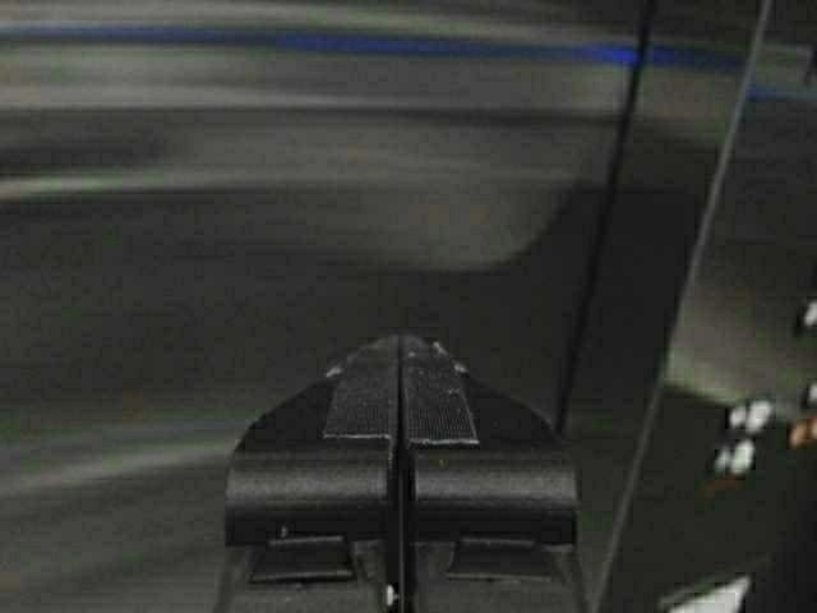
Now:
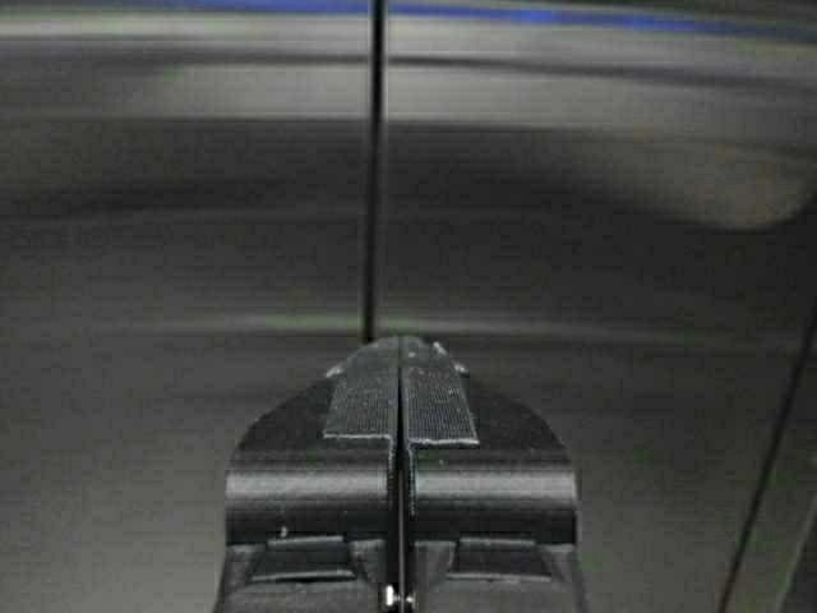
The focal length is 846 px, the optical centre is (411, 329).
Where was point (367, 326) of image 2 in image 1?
out of view
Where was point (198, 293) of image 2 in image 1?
out of view
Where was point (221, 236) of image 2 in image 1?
out of view
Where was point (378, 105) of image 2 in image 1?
out of view
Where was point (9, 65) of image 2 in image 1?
out of view
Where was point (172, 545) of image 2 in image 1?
out of view
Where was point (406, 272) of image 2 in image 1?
out of view
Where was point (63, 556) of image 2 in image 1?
out of view
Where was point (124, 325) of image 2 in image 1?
out of view
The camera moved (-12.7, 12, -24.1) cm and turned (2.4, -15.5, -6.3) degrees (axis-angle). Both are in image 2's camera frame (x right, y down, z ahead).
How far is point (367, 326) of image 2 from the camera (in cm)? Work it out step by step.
In image 1: out of view, so can't triangulate
Estimated depth ≈ 67.2 cm
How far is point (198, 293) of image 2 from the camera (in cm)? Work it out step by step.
In image 1: out of view, so can't triangulate
Estimated depth ≈ 63.3 cm
